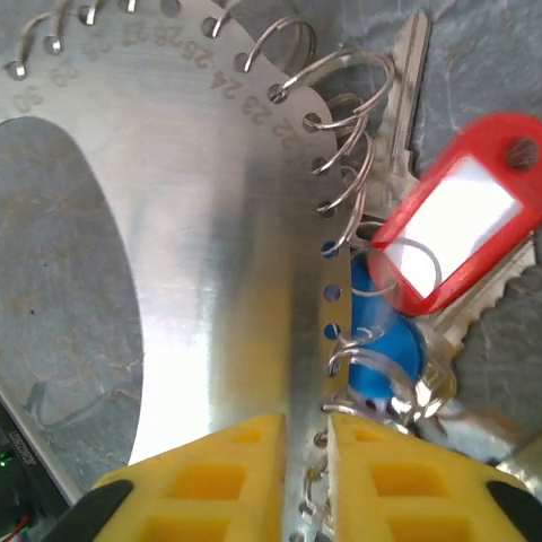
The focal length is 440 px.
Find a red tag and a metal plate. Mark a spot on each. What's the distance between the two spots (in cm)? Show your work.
Red tag: at (481, 198), depth: about 8.5 cm
Metal plate: at (201, 163), depth: about 9.8 cm
Gap in the image plane: about 5.8 cm
Depth gap = 9.8 - 8.5 = 1.3 cm
Straight-line distance = sqrt(gap in the image plane^2 + depth gap^2) = sqrt(5.8^2 + 1.3^2) = 5.9 cm
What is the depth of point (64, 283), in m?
0.250
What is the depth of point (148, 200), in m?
0.100
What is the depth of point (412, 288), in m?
0.099
